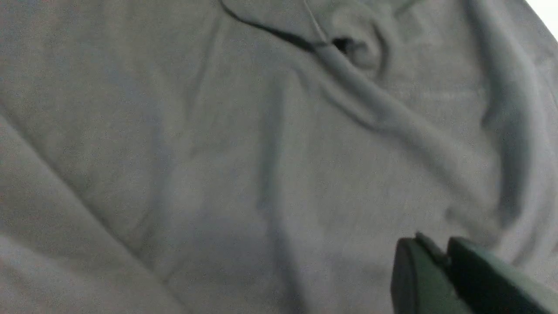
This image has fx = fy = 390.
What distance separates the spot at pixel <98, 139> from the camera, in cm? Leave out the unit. 31.6
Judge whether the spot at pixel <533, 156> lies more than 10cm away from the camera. yes
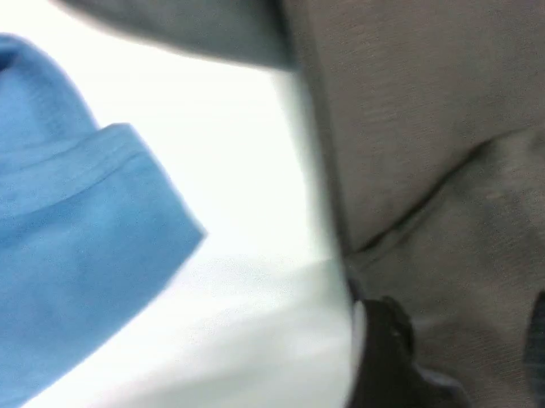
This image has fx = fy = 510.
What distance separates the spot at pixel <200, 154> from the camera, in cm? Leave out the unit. 16.7
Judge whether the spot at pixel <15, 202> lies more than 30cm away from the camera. no
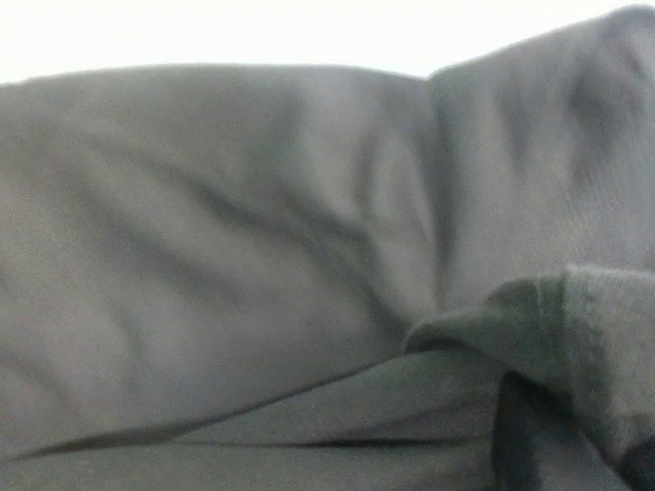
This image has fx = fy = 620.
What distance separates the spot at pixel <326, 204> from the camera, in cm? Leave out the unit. 20.4
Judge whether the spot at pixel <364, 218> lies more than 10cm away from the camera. yes
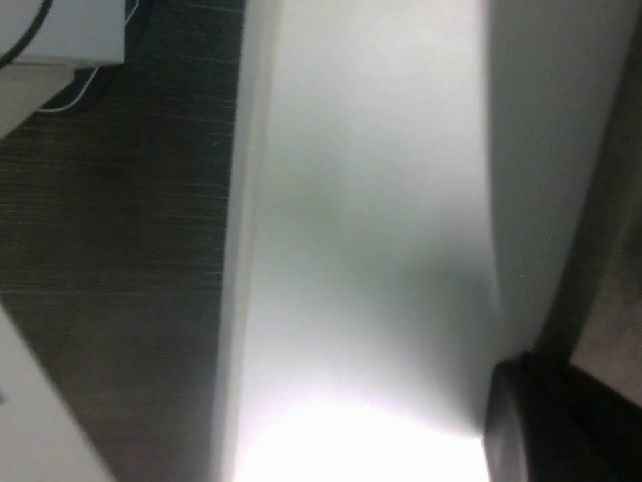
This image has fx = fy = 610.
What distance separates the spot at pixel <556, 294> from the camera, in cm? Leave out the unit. 11.0
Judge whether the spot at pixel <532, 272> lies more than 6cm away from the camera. yes
